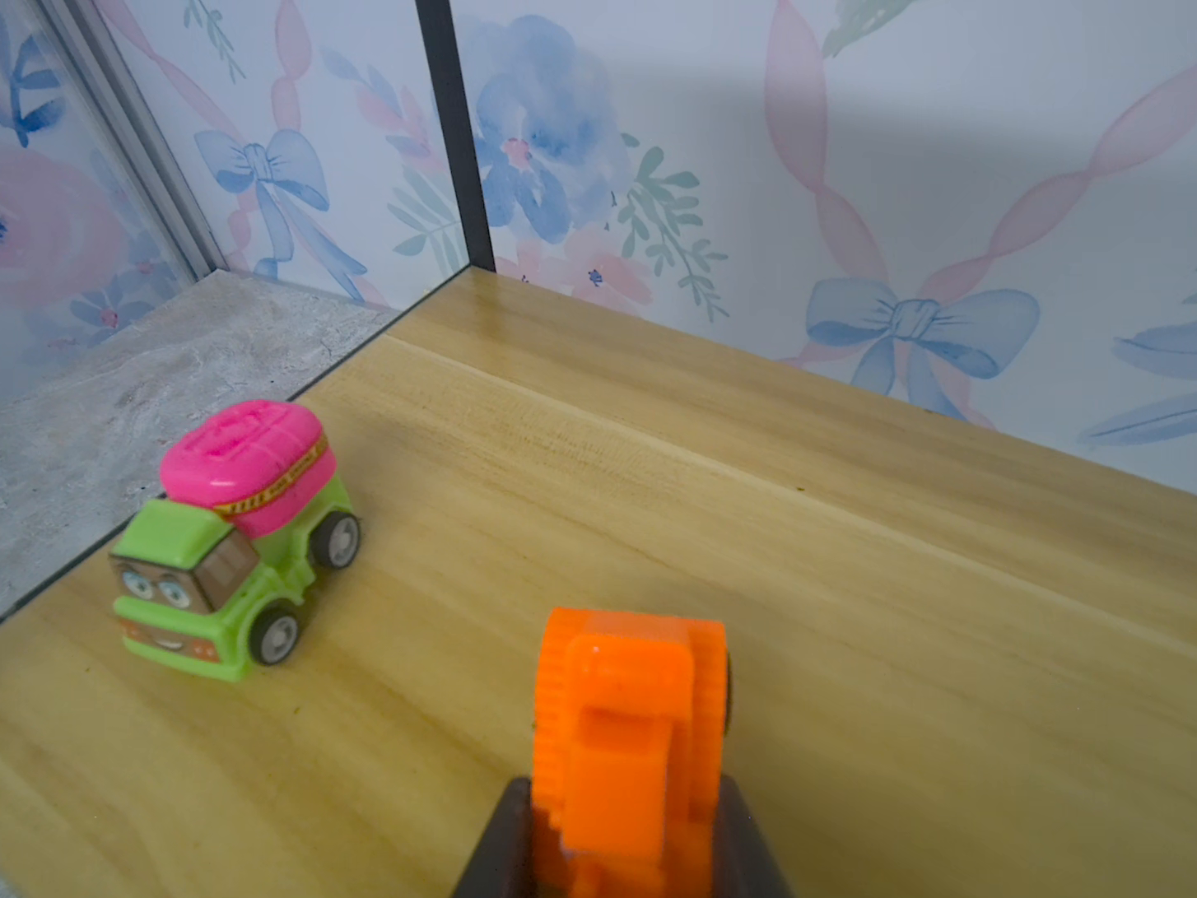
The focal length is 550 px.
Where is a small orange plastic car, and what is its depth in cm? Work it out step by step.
Pixel: (630, 690)
Edge pixels: (533, 772), (720, 788)
Size in pixels = √((720 - 533)² + (788 - 772)²) = 188 px
True size ≈ 2.7 cm
Depth = focal length × true size / size in pixels = 550 × 2.7 / 188 = 7.9 cm
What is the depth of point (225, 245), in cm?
58.8
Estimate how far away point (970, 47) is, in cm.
28.8
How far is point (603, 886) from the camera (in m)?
0.074
